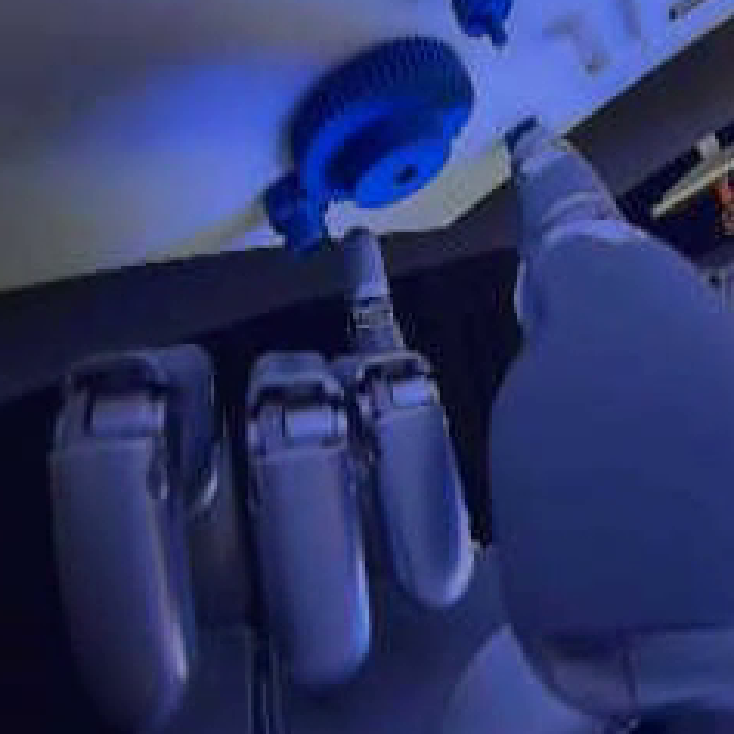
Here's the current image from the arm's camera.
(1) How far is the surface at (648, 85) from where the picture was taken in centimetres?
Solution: about 18.8 cm
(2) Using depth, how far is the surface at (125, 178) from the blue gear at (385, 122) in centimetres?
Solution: about 7.4 cm
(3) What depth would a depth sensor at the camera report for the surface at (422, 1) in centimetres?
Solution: about 8.9 cm
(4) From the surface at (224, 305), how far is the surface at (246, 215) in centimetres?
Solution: about 10.5 cm
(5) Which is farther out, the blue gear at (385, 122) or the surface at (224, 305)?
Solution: the surface at (224, 305)
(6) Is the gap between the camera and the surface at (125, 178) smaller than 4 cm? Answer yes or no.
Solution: no
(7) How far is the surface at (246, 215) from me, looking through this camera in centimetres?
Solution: about 15.3 cm
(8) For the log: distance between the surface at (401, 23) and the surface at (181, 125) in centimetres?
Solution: about 6.0 cm
